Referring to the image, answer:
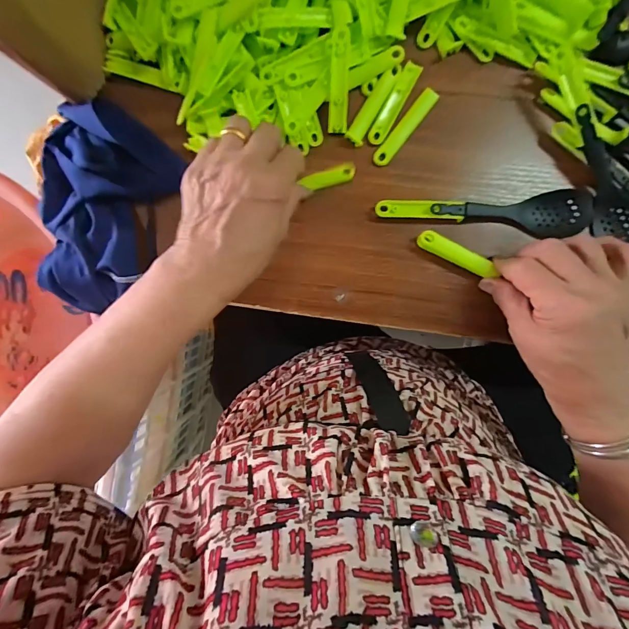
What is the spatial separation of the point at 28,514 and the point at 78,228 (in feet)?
0.77

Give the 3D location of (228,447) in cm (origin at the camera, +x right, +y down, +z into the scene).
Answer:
(-6.0, 9.2, 24.4)

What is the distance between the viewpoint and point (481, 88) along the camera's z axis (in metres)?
0.31

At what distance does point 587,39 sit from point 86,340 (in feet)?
1.50

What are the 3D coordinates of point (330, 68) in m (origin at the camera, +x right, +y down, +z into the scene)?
(0.013, -0.207, 0.295)

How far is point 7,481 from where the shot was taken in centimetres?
23.9

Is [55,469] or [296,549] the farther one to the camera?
[55,469]

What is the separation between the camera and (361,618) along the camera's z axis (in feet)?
0.49

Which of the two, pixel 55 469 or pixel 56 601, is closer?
pixel 56 601

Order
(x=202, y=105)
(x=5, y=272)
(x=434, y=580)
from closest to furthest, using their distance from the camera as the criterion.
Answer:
(x=434, y=580) → (x=202, y=105) → (x=5, y=272)

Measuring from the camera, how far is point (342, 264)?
324 mm

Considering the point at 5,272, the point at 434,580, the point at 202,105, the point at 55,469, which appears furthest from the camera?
the point at 5,272

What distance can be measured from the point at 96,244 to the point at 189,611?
29.6 centimetres

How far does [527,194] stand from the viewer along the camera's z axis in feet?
1.02

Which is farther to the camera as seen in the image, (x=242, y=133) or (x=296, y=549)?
(x=242, y=133)

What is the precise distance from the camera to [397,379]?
1.047 feet

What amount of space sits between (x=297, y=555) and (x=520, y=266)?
0.25 metres

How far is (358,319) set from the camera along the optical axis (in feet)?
1.09

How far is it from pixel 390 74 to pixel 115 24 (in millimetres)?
251

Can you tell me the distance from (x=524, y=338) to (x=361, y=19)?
0.29m

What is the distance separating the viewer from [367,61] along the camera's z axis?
1.005 ft

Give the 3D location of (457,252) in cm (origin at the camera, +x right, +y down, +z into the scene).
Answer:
(12.6, -5.5, 31.0)

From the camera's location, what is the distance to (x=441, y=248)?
0.31 meters
